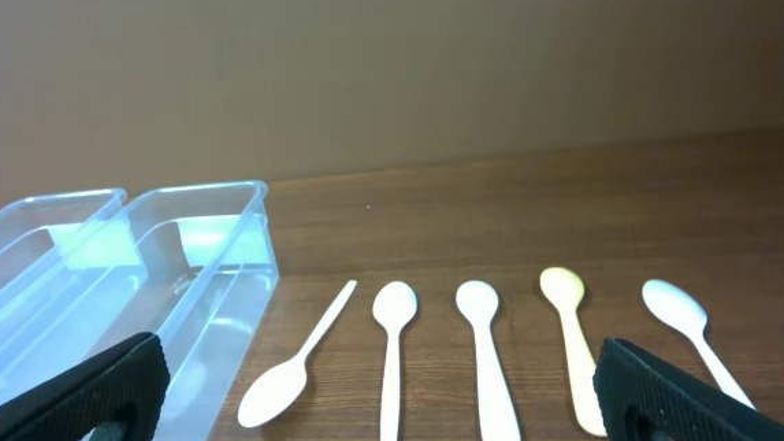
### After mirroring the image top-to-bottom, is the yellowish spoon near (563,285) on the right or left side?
right

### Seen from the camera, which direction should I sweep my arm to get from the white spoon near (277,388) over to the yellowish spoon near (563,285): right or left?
right

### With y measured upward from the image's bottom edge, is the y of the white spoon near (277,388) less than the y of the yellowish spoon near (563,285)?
yes

